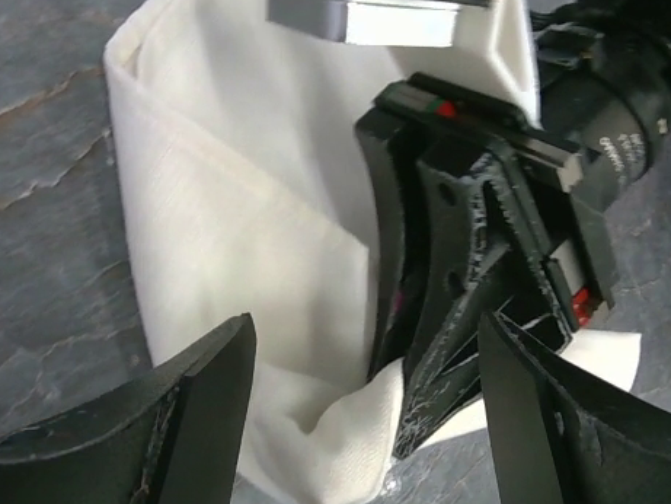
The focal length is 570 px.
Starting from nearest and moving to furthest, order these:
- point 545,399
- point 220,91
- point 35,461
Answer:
point 35,461, point 545,399, point 220,91

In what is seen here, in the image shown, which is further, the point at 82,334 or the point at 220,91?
the point at 220,91

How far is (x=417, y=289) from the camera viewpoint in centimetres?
20.4

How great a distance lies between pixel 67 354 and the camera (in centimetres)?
17.6

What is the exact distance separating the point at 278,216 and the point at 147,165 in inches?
1.96

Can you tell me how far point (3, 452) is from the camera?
6.6cm

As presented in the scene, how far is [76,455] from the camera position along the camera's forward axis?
0.07m

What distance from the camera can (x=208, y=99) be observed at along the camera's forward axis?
0.22 metres

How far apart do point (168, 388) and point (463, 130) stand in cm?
10.6

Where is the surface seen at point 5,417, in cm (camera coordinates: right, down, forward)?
(-9.3, 4.6, 16.5)

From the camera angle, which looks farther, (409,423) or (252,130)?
(252,130)

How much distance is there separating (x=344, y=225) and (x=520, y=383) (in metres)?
0.15

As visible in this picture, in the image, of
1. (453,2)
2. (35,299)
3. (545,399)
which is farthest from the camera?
(35,299)

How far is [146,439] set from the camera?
8.1cm

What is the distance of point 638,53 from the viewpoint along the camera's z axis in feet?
0.60

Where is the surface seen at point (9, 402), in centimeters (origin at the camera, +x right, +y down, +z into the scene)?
(-9.2, 4.3, 16.6)

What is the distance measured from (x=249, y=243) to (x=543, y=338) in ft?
0.38

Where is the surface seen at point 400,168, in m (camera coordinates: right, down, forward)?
(0.021, -0.027, 0.181)

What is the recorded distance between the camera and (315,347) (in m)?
0.22

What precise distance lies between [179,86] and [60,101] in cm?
4.1

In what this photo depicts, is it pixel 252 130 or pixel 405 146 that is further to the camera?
pixel 252 130

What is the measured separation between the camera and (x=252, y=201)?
0.21 m

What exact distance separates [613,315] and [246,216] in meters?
0.27
